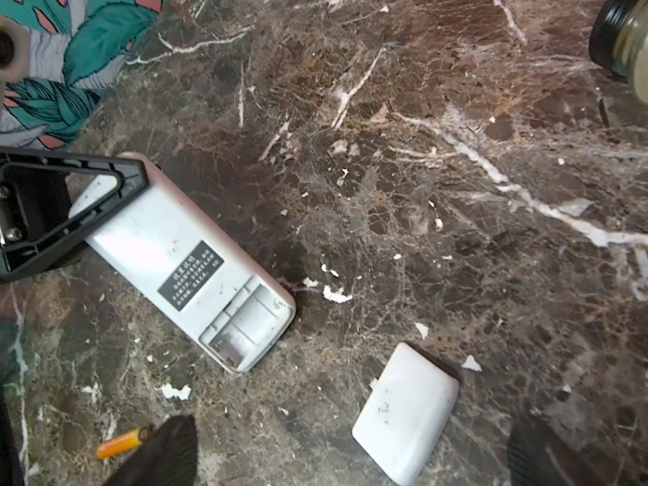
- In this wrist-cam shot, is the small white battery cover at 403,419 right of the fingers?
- yes
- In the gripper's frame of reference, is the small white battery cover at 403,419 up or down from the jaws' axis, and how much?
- 3.0 inches down
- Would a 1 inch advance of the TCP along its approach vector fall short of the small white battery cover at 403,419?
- yes
